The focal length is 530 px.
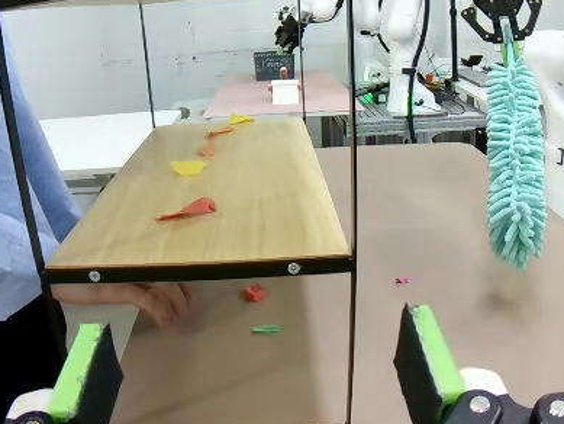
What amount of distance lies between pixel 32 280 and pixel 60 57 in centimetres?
249.1

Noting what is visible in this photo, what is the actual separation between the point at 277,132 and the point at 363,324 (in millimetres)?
239

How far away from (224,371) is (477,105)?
195.8 cm

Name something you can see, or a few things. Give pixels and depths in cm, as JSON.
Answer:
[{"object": "shelf", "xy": [258, 212], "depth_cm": 39.2}, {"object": "duster", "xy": [515, 153], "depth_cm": 54.0}]

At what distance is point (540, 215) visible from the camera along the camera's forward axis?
20.35 inches

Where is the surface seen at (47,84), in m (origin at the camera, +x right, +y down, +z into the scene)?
(-1.166, -0.627, 2.383)

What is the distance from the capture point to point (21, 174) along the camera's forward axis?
0.966ft

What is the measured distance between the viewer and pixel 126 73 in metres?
3.437

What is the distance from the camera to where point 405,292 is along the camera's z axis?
22.96 inches

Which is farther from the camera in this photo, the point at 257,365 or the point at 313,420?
the point at 257,365

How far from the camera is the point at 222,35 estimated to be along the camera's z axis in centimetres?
343.0

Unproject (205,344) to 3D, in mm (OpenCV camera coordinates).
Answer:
(-73, 132, 505)

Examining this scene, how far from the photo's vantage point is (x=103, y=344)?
0.423 feet

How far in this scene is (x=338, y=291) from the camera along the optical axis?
0.592 meters

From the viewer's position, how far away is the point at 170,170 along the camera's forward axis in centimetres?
49.7

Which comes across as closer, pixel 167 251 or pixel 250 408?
pixel 167 251

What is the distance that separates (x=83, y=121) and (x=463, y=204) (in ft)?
3.867

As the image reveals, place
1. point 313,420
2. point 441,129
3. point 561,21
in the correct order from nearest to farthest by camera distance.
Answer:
point 313,420 → point 441,129 → point 561,21
